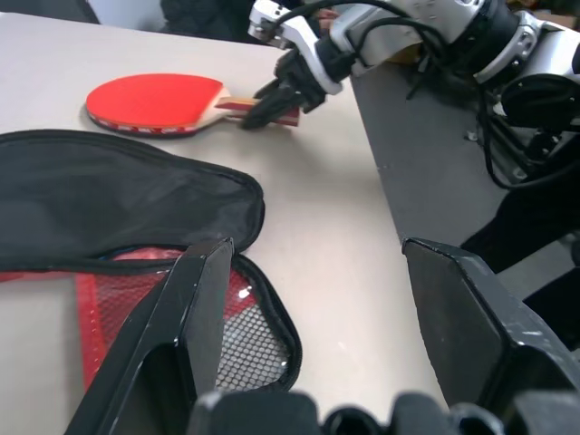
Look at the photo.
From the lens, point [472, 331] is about 7 centimetres away.
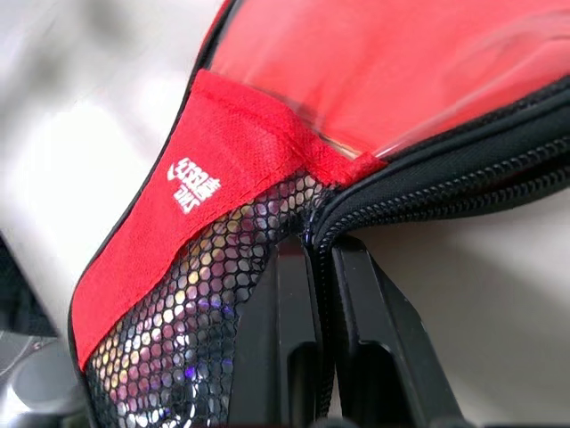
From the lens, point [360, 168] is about 9 centimetres away.
